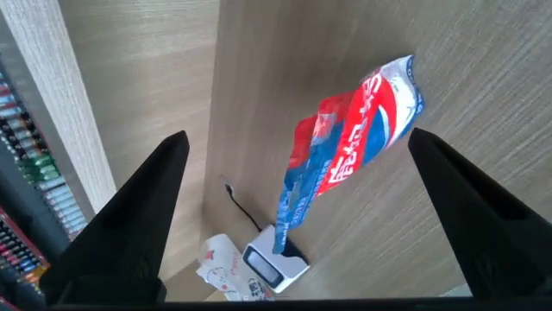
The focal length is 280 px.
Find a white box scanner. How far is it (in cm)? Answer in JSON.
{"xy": [280, 268], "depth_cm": 50.5}
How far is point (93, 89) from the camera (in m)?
0.336
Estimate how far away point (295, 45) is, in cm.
34.8
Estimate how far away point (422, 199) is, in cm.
30.1
